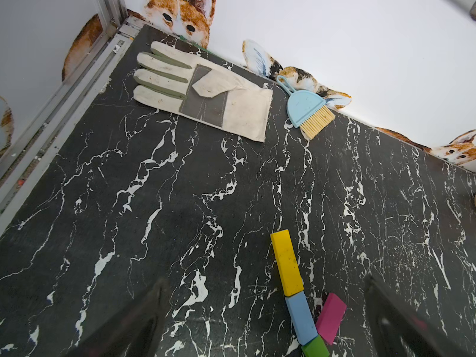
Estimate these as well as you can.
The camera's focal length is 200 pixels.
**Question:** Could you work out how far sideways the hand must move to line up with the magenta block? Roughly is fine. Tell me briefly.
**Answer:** Should be 98 mm to the right.

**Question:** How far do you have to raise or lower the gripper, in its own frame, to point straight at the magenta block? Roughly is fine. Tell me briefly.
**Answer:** Estimate: 242 mm down.

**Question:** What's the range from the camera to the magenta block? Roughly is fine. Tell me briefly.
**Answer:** Roughly 313 mm from the viewpoint.

